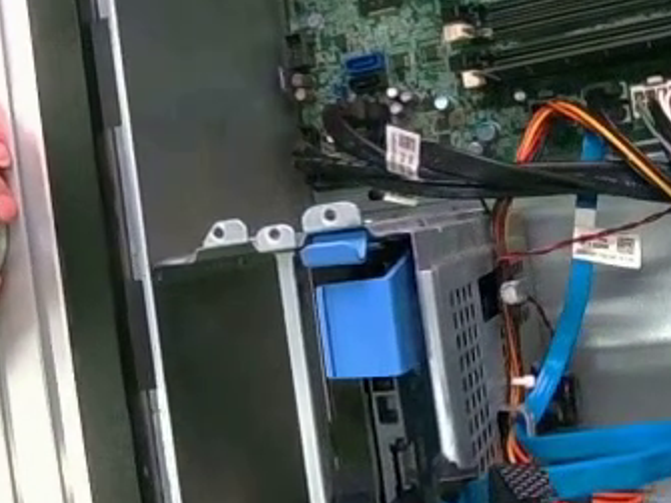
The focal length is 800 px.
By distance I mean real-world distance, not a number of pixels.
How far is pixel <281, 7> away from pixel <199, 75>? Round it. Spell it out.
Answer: ten centimetres
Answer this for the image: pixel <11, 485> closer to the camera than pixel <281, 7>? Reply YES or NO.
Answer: NO
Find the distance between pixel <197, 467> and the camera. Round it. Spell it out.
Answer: twenty-seven centimetres
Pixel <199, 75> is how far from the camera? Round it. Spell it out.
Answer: twenty-nine centimetres
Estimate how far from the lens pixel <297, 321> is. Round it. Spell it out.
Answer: twenty-three centimetres
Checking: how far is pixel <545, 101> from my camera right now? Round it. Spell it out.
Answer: thirty centimetres
